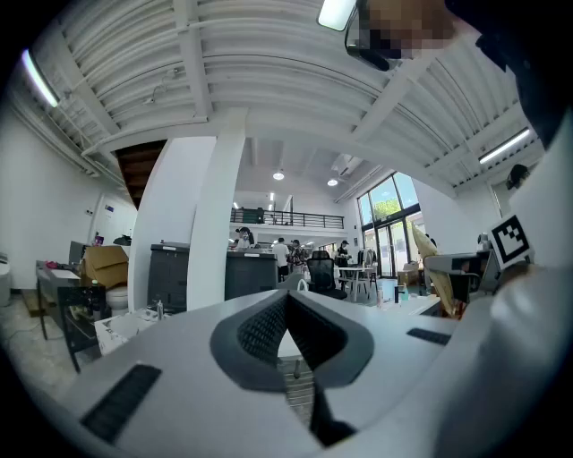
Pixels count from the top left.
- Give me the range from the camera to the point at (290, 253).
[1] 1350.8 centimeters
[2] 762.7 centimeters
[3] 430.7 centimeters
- 3
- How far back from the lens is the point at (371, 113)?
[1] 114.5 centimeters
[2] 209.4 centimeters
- 1
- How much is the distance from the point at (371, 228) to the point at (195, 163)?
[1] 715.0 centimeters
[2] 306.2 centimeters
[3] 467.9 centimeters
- 1
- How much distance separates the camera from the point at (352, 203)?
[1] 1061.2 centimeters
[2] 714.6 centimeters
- 2
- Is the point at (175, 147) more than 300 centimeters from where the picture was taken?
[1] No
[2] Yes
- 1
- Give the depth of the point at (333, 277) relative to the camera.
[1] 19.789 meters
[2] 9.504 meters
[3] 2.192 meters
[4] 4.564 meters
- 3
